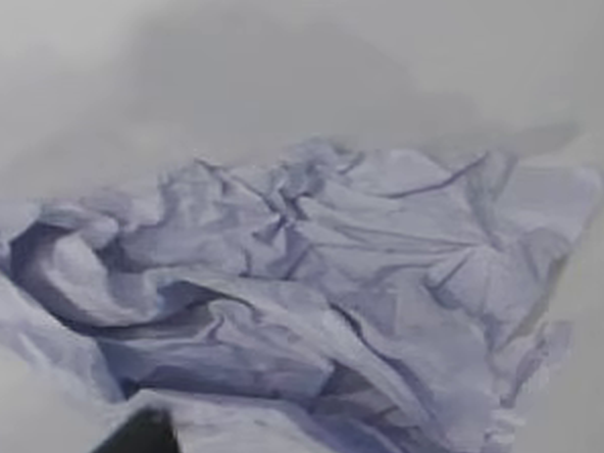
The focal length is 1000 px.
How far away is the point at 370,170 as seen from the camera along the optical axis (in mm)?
216

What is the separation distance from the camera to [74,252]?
0.19 metres

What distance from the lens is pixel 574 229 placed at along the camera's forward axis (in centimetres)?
22.1

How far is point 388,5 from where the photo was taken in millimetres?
215

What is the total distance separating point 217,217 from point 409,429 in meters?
0.06

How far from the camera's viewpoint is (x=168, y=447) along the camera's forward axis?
10.8 centimetres

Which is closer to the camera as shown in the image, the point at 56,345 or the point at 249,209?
the point at 56,345

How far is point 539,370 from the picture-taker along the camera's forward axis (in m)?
0.22

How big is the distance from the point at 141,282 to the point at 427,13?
0.08 m

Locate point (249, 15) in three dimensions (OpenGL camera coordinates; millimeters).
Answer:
(-11, 44, -214)

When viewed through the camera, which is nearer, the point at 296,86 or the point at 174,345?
the point at 174,345

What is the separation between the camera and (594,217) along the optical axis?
0.22 meters

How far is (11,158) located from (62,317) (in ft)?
0.15

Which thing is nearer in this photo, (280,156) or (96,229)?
(96,229)

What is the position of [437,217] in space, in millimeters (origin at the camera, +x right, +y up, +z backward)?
(29, 2, -216)

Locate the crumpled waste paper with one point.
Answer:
[278, 303]

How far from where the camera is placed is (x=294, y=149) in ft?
0.71

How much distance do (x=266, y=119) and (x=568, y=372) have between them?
88 millimetres
